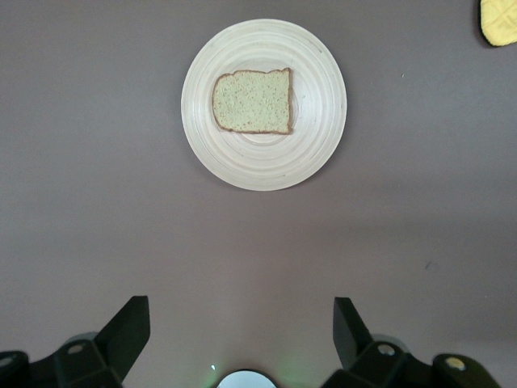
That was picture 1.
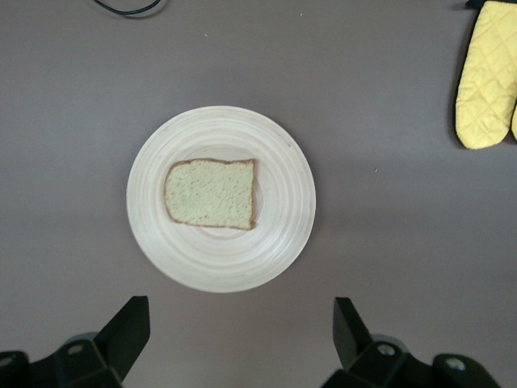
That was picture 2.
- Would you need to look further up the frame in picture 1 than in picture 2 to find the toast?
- yes
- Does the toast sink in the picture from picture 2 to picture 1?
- no
